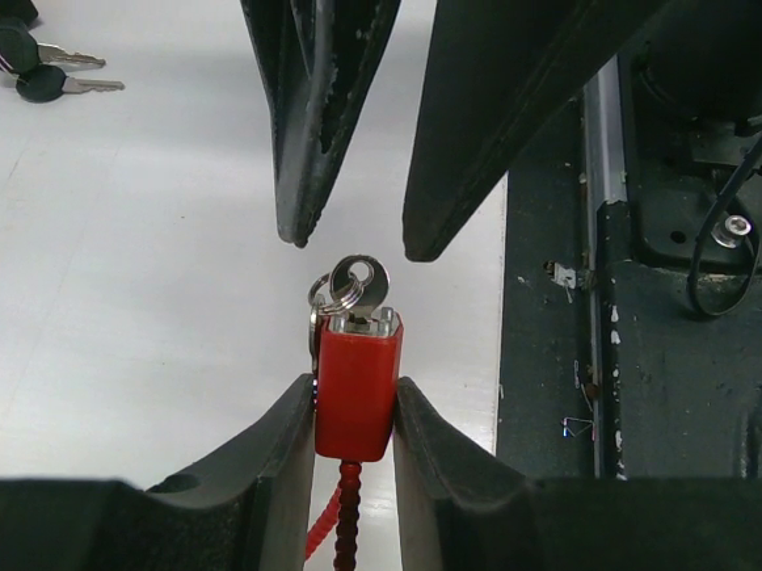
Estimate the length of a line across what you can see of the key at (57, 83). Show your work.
True size ≈ 5.3 cm
Endpoints: (17, 83), (122, 83)
Size in pixels = 122 − 17 = 105 px
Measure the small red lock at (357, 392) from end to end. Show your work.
True size ≈ 3.1 cm
Endpoints: (352, 461), (362, 326)
Size in pixels = √((362 − 352)² + (461 − 326)²) = 135 px
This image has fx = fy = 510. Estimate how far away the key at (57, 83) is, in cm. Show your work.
Depth = focal length × true size / size in pixels = 510 × 5.3 / 105 = 25.7 cm
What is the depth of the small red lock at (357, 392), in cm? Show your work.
Depth = focal length × true size / size in pixels = 510 × 3.1 / 135 = 11.7 cm
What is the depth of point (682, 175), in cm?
22.5
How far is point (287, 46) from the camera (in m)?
0.104
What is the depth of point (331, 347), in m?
0.112
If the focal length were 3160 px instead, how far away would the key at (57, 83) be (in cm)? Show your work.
Depth = focal length × true size / size in pixels = 3160 × 5.3 / 105 = 159.5 cm
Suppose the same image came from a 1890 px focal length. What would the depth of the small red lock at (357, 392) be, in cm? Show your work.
Depth = focal length × true size / size in pixels = 1890 × 3.1 / 135 = 43.4 cm
